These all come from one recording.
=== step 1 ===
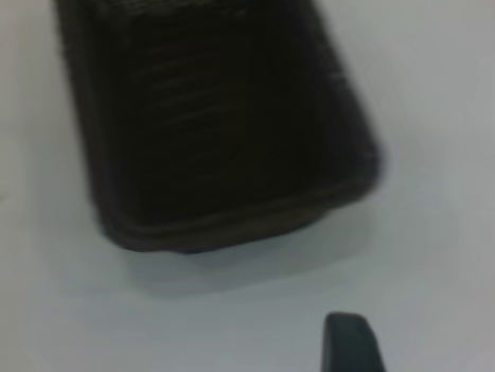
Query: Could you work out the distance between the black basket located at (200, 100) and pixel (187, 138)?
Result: 4.3cm
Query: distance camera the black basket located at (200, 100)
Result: 57.6cm
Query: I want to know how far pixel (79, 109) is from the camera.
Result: 44.3cm
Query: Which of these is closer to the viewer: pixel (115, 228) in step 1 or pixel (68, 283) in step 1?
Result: Pixel (115, 228) in step 1
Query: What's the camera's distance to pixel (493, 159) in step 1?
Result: 55.8cm
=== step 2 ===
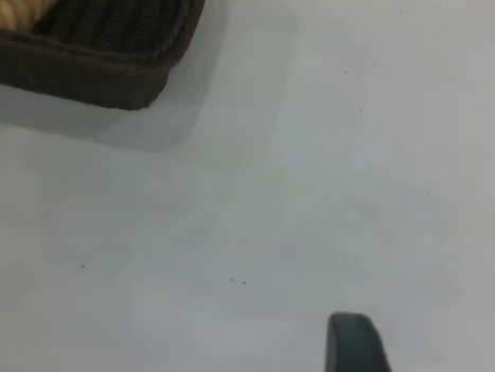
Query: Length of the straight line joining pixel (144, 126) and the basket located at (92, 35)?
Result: 10.6cm
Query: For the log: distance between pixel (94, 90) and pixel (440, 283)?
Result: 29.3cm
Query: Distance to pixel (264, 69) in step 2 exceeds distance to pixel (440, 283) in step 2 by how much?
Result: 9.5cm
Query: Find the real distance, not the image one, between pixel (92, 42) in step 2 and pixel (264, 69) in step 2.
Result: 15.2cm
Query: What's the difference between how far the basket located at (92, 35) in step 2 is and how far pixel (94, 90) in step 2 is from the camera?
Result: 7.5cm
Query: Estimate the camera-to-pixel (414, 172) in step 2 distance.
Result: 52.2cm
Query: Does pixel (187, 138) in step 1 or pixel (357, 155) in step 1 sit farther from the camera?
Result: Pixel (187, 138) in step 1
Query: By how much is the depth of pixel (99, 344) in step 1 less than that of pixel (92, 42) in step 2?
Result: 9.5cm
